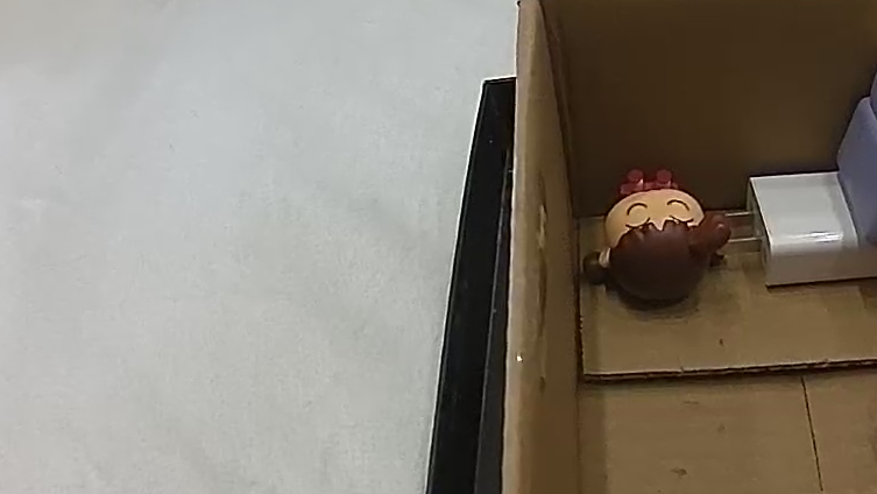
After turning this image a quarter turn counterclockwise, is the white charger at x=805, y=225 above or below the brown-haired doll? Answer: above
Within the frame, could more equal-width items be lined up side by side to the right of the white charger than to its left? Answer: no
Which side of the photo is the cardboard box at x=714, y=442 on, left or right? Answer: right
